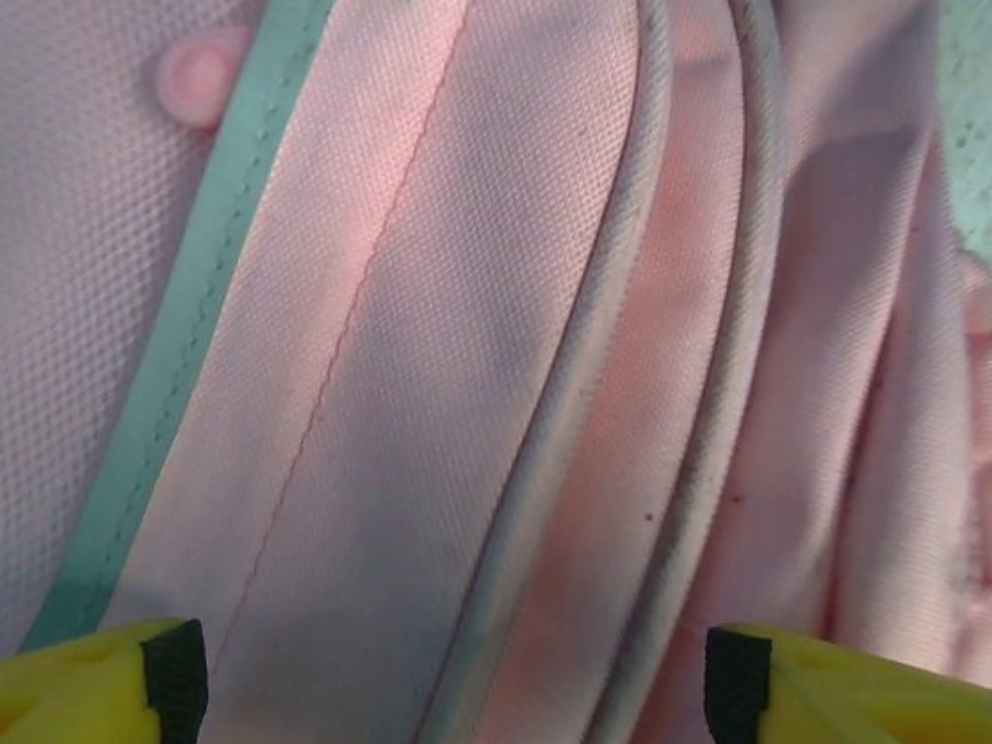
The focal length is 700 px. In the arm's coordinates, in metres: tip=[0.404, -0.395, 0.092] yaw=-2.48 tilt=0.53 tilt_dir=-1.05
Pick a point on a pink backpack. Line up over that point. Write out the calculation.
Pink backpack: pixel (558, 337)
Where the gripper would land: (451, 657)
Offset right in the image ≈ 0.014 m
Offset up in the image ≈ 0.044 m
Image right, in the arm's axes = (cos(yaw), sin(yaw)) = (cos(-2.48), sin(-2.48)) = (-0.789, -0.614)
Image up, in the arm's axes = (-sin(yaw), cos(yaw)) = (0.614, -0.789)
Move = offset right × image right + offset up × image up = 0.014 × (-0.789, -0.614) + 0.044 × (0.614, -0.789) = (0.016, -0.043) m
Goal = tip + move = (0.404, -0.395) + (0.016, -0.043) = (0.420, -0.438) m
Length of the move = √(0.016² + (-0.043)²) = 0.046 m
Already lined up (within 0.02 m)? 0.046 ≥ 0.02, so no
